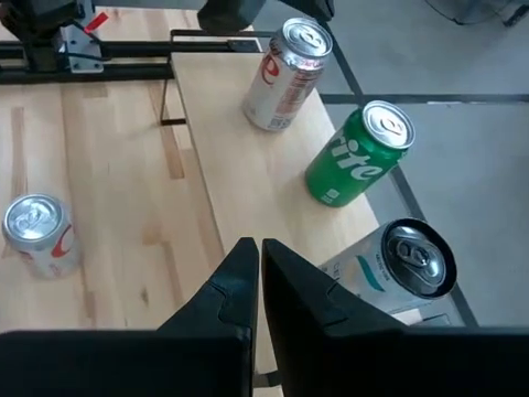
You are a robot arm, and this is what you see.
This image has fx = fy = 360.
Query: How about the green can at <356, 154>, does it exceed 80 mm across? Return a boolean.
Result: false
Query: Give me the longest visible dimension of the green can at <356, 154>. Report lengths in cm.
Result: about 12.6 cm
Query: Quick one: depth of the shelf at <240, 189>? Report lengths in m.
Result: about 0.402 m
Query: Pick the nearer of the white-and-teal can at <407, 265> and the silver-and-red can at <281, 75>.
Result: the white-and-teal can
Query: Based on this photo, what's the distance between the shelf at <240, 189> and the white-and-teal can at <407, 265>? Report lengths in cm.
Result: about 21.2 cm
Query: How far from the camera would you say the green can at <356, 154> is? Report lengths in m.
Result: about 0.334 m
